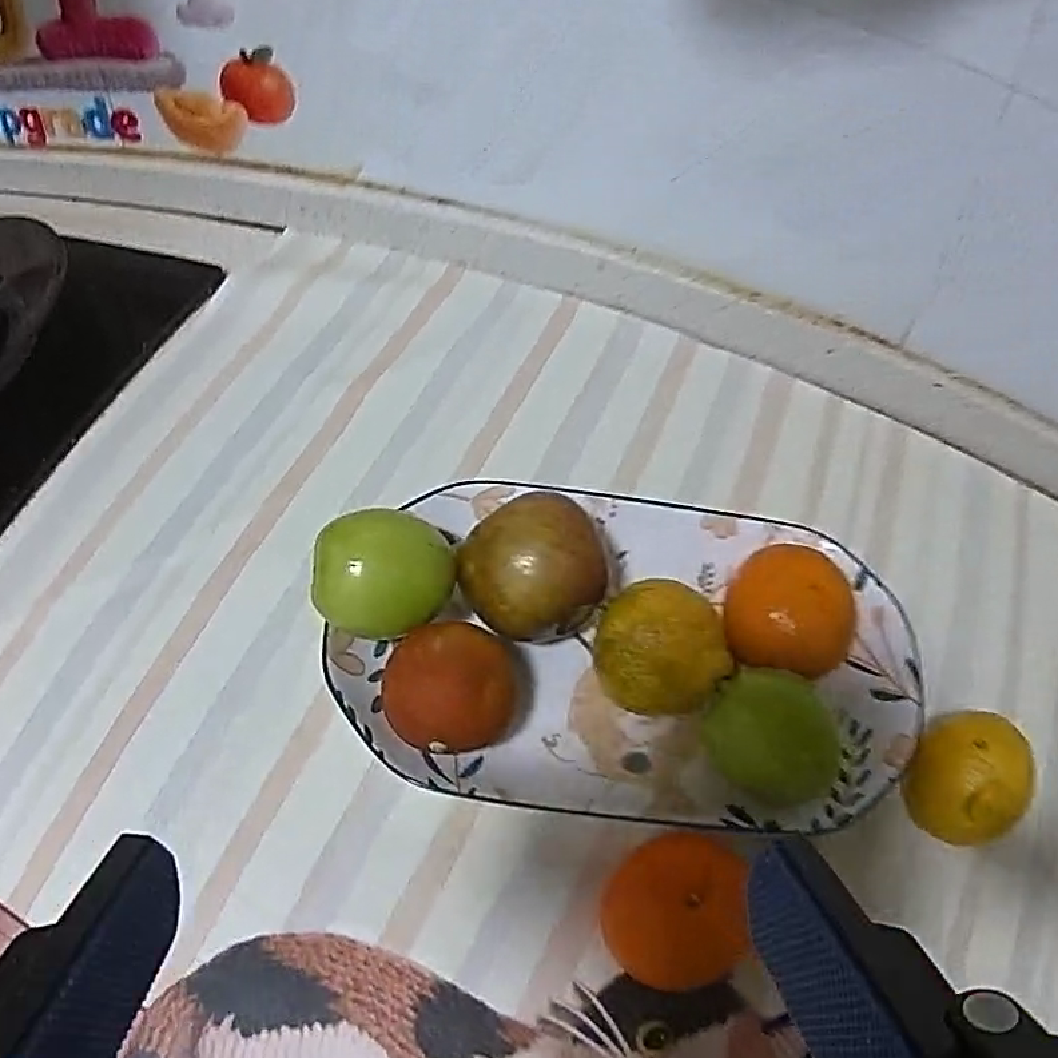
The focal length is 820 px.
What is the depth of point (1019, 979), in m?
0.298
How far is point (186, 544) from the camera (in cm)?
41.9
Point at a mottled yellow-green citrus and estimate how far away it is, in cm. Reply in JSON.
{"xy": [664, 647], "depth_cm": 32.2}
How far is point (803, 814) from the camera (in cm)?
32.1
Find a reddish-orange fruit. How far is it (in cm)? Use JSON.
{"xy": [450, 687], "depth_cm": 31.4}
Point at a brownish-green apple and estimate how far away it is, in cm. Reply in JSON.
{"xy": [535, 564], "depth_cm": 33.5}
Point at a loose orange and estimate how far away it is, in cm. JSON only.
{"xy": [677, 911], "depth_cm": 28.2}
